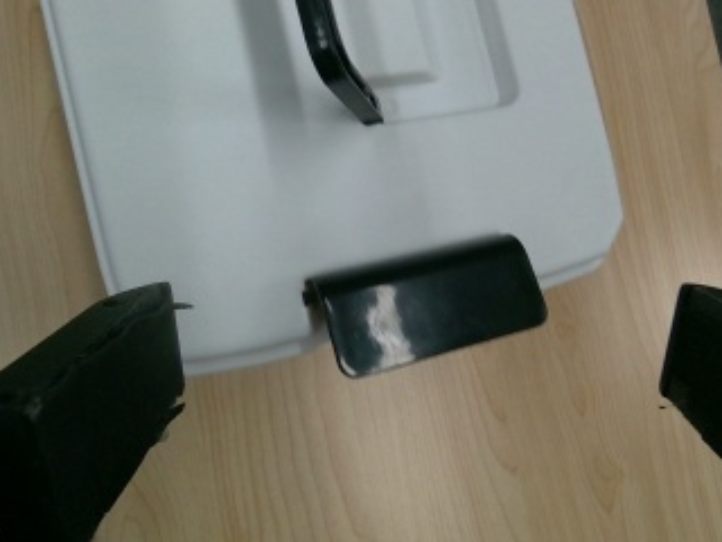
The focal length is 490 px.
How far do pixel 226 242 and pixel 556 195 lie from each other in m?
0.11

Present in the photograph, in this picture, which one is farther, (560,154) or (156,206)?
(560,154)

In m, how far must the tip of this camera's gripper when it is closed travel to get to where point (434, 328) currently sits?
0.03

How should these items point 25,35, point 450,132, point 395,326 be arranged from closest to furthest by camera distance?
point 395,326 → point 450,132 → point 25,35

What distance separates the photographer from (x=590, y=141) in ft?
0.57

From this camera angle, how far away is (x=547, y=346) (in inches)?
12.61

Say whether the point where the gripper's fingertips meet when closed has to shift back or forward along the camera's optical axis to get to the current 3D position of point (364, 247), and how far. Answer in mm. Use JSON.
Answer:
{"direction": "forward", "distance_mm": 41}

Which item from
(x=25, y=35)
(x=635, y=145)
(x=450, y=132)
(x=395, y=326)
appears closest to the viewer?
(x=395, y=326)

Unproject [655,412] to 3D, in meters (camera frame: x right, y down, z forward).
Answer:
(0.206, 0.099, 0.333)

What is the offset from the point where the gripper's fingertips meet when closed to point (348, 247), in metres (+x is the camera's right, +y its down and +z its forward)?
(-0.017, -0.014, 0.040)

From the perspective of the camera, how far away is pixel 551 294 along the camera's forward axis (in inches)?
12.75

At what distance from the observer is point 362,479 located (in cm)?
28.9

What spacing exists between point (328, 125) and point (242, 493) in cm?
21.6

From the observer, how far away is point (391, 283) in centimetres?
14.3

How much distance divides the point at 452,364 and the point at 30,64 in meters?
0.29

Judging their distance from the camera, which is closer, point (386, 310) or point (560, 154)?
point (386, 310)

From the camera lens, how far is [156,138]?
144 millimetres

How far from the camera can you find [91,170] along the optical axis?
141 millimetres

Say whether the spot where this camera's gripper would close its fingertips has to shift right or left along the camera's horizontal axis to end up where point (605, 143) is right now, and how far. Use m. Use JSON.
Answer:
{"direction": "right", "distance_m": 0.077}

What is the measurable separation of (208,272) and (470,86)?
10.9 cm

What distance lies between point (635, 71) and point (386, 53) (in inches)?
11.05

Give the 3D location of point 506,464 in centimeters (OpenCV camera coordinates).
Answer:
(9.3, 12.3, 30.8)

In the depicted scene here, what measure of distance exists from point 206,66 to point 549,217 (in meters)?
0.12

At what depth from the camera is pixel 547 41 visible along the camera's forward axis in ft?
0.58

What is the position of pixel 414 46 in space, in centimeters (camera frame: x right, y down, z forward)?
(1.8, -7.7, 16.7)

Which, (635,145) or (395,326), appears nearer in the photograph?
(395,326)

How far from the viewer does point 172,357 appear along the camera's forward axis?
87 mm
